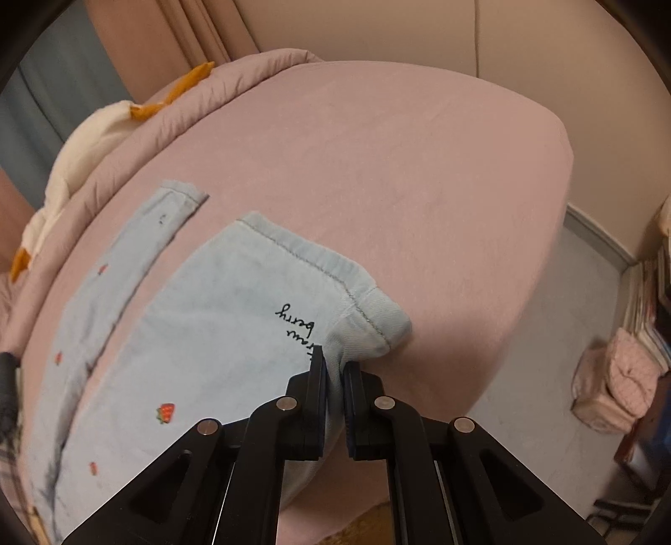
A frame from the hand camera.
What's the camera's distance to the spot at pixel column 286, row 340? Roughly 12.8 cm.
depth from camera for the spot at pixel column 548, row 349 Roughly 47.9 cm.
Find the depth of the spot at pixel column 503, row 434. Roughly 43.4 cm.
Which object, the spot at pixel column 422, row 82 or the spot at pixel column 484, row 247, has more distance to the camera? The spot at pixel column 422, row 82.
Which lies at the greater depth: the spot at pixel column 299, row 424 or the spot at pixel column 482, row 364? The spot at pixel column 482, row 364.
